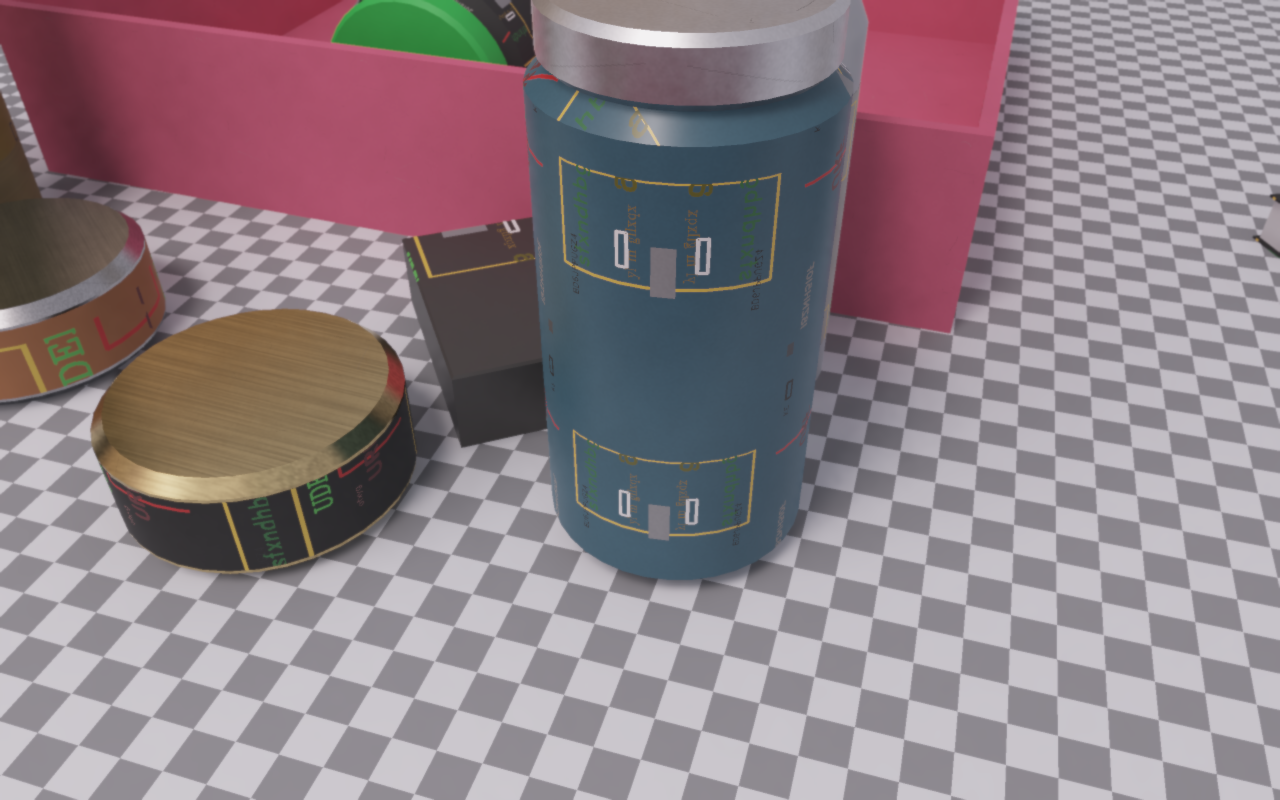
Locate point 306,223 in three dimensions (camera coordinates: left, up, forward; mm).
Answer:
(139, 74, 438)

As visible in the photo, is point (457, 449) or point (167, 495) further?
point (457, 449)

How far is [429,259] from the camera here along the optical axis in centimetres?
36.1

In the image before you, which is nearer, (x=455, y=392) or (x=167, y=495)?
(x=167, y=495)

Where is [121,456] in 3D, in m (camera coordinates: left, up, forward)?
(0.134, -0.015, 0.271)

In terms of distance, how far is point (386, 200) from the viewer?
423 millimetres

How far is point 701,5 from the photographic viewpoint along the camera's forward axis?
0.668 feet

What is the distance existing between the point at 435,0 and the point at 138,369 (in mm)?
190

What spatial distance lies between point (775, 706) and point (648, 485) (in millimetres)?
61

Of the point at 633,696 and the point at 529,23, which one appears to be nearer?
the point at 633,696

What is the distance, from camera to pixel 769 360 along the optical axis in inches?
9.39

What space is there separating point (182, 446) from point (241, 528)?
27 millimetres

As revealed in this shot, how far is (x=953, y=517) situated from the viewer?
0.303 meters

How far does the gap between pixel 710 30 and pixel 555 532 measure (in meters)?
0.154

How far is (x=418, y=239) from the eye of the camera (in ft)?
1.220

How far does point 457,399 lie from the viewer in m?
0.314

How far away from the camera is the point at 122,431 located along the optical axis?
10.96 inches
